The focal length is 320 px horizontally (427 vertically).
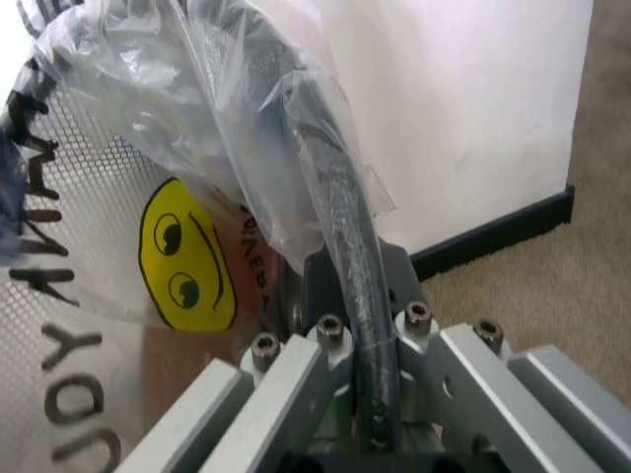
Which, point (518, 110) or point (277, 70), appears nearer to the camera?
point (277, 70)

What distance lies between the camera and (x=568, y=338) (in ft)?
1.44

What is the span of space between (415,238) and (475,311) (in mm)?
127

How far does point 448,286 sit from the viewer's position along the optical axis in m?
0.55

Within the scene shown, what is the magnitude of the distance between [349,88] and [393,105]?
0.218 feet

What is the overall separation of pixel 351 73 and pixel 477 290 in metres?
0.34

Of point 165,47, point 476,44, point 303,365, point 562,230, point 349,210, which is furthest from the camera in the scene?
point 562,230

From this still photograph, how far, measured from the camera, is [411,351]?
0.290 feet

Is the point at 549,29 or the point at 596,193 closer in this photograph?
the point at 549,29

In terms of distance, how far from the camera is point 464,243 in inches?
21.68

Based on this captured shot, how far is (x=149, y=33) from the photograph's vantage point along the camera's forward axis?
0.13 m

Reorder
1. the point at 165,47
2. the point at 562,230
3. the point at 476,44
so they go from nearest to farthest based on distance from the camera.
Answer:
the point at 165,47 < the point at 476,44 < the point at 562,230

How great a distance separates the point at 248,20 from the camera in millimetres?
113

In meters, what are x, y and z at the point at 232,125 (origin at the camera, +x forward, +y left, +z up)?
(0.117, 0.029, 0.031)

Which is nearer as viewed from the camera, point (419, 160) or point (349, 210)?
point (349, 210)

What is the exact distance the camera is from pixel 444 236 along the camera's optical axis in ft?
1.79

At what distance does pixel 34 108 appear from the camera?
14.3cm

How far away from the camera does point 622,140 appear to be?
64.9 cm

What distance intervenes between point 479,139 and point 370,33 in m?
0.21

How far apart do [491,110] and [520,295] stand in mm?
221

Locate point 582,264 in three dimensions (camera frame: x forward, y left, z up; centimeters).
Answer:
(50.0, -42.7, -3.2)

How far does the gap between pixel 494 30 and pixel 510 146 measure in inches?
5.49

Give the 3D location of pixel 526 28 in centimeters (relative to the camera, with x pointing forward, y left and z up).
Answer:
(41.6, -28.3, 20.7)
